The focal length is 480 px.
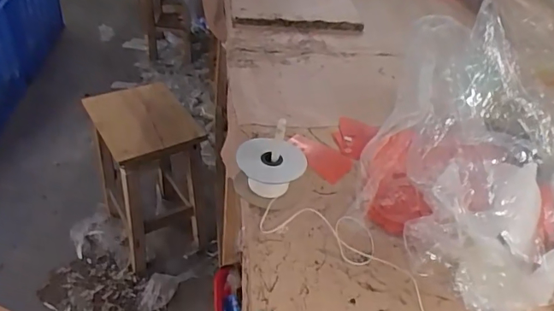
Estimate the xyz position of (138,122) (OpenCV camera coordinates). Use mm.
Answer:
(-367, -87, 1267)

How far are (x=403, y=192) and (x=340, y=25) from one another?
0.540 meters

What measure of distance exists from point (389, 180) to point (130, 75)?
190.6 centimetres

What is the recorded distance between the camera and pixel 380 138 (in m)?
0.696

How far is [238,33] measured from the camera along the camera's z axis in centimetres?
101.2

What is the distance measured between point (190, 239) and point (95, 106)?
0.492 meters

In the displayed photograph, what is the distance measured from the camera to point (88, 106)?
4.250 ft

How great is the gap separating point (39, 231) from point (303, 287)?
1218mm

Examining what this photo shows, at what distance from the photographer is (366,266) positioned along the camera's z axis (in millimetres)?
567

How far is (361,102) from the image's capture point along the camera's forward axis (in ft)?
2.687

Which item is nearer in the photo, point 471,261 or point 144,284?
point 471,261

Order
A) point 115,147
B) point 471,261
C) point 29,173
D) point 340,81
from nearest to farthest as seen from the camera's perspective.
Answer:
1. point 471,261
2. point 340,81
3. point 115,147
4. point 29,173

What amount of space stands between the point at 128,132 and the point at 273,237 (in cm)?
75.6

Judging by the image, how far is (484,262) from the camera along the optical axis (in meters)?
0.507

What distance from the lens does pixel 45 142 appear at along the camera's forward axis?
1801 mm

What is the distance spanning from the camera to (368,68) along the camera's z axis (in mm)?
935

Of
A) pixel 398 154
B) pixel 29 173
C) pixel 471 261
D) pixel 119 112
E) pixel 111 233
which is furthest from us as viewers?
pixel 29 173

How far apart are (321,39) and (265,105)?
0.292 meters

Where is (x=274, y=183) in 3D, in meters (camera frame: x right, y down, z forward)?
(-0.003, 0.035, 0.598)

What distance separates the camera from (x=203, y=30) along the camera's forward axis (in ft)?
6.235

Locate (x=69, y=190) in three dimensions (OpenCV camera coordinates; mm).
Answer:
(-697, 116, 1610)

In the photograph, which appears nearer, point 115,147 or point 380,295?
point 380,295

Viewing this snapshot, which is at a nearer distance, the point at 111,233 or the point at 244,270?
the point at 244,270
